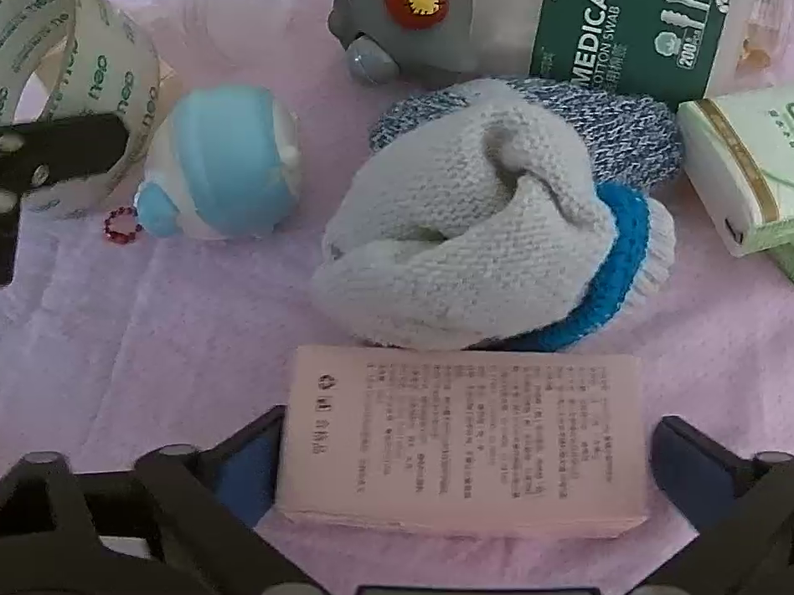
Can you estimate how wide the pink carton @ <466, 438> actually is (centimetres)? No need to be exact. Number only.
4
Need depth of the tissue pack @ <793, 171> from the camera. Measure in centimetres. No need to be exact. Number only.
16
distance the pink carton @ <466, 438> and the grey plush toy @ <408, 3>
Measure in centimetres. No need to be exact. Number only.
11
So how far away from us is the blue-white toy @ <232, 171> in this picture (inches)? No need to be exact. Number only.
6
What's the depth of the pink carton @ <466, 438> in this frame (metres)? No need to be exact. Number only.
0.12
